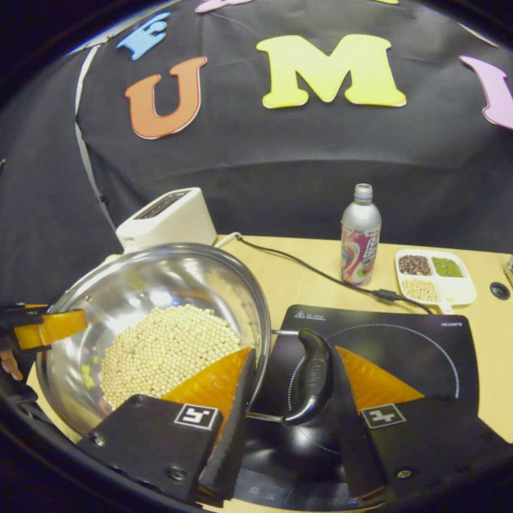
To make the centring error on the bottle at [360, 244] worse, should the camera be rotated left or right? left
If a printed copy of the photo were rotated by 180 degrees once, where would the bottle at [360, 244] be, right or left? left
